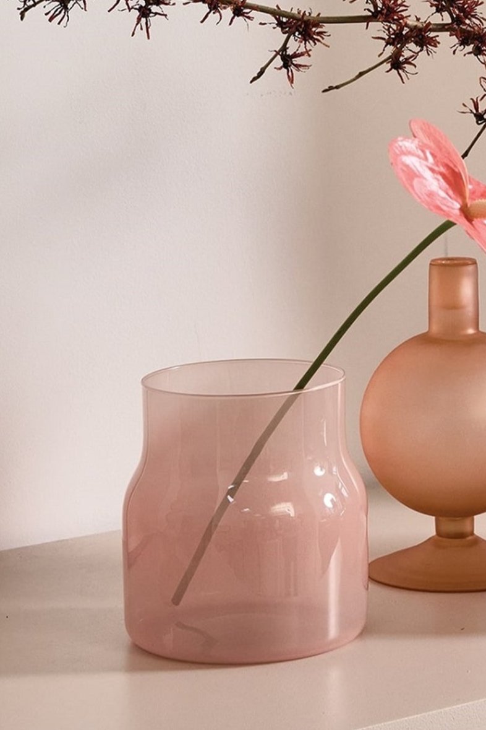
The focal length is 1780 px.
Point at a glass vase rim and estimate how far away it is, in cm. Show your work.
Pixel: (241, 395)
Endpoints: (141, 382), (344, 375)
Apparent size = √((344 − 141)² + (382 − 375)²) = 203 px
Actual size ≈ 13.9 cm
Depth = focal length × actual size / apparent size = 1780 × 13.9 / 203 = 121.9 cm
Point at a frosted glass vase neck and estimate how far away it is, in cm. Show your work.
Pixel: (453, 297)
Endpoints: (452, 337), (453, 257)
Apparent size = √((453 − 452)² + (337 − 257)²) = 80 px
Actual size ≈ 5.9 cm
Depth = focal length × actual size / apparent size = 1780 × 5.9 / 80 = 131.3 cm
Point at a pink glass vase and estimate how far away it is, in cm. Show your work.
Pixel: (261, 524)
Endpoints: (243, 362), (245, 662)
Apparent size = √((245 − 243)² + (662 − 362)²) = 300 px
Actual size ≈ 20.1 cm
Depth = focal length × actual size / apparent size = 1780 × 20.1 / 300 = 119.3 cm
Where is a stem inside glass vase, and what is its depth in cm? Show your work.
Pixel: (289, 404)
Endpoints: (172, 600), (446, 220)
Apparent size = √((446 − 172)² + (600 − 220)²) = 468 px
Actual size ≈ 31.2 cm
Depth = focal length × actual size / apparent size = 1780 × 31.2 / 468 = 118.7 cm
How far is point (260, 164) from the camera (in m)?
1.551
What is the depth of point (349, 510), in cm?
121.8
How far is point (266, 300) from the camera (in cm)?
157.3
